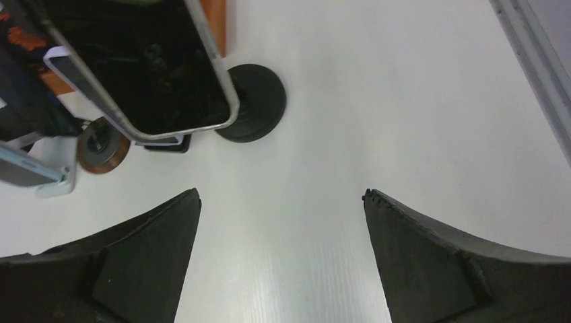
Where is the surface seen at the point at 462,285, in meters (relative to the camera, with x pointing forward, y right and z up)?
(0.068, 0.042, -0.029)

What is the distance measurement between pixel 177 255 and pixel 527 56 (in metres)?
0.434

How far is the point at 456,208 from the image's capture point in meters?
0.303

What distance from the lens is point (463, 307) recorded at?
2.67 inches

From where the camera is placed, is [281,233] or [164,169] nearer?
[281,233]

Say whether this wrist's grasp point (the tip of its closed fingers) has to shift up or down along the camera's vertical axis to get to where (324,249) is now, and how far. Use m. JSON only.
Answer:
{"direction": "down", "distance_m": 0.080}

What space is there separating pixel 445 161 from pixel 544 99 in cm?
13.1

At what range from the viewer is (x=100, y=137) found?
0.431m

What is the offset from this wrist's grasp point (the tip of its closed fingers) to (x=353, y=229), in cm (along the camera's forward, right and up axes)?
(17.3, 7.8, -5.8)

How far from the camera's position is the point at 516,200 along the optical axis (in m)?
0.292

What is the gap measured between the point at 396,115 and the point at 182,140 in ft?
0.906

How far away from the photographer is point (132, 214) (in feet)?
1.294

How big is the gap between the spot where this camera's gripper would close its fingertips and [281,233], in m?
0.202

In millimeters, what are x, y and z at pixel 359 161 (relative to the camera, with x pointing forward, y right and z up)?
(341, 88, 2)

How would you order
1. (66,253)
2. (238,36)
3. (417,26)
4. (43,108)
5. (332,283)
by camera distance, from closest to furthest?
(66,253) < (332,283) < (43,108) < (417,26) < (238,36)

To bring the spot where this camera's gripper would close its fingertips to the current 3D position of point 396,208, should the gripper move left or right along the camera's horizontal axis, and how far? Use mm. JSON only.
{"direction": "right", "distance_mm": 44}

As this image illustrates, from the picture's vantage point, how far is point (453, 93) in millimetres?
336

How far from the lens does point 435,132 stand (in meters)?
0.329

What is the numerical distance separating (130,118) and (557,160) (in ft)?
1.286

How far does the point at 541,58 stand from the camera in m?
0.342

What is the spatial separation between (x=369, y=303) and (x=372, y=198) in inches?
8.33

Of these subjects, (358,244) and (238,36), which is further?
(238,36)

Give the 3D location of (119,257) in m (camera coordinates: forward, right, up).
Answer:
(0.077, -0.044, -0.025)

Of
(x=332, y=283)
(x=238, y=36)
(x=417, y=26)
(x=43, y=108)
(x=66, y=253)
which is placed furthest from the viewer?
(x=238, y=36)

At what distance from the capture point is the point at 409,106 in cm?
34.5

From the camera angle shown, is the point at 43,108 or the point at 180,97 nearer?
the point at 180,97

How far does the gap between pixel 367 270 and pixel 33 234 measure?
1.553 feet
